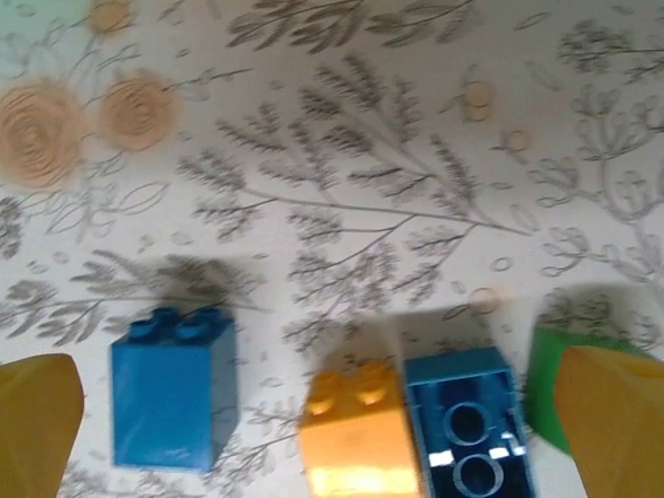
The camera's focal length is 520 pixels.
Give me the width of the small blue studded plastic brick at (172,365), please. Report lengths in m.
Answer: The breadth of the small blue studded plastic brick at (172,365) is about 0.039 m.
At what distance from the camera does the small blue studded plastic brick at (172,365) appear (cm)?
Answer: In camera coordinates, the small blue studded plastic brick at (172,365) has a depth of 15.5 cm.
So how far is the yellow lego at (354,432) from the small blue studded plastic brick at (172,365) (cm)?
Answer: The distance from the yellow lego at (354,432) to the small blue studded plastic brick at (172,365) is 5.7 cm.
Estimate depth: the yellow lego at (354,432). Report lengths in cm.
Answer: In camera coordinates, the yellow lego at (354,432) has a depth of 14.7 cm.
